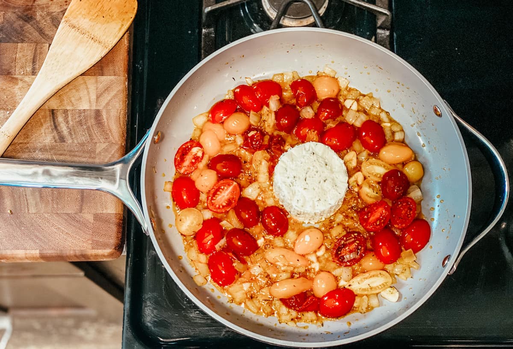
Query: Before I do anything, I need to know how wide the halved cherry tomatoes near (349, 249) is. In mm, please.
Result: Maybe 27 mm.
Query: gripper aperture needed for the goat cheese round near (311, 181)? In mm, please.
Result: About 68 mm, judging by the image.
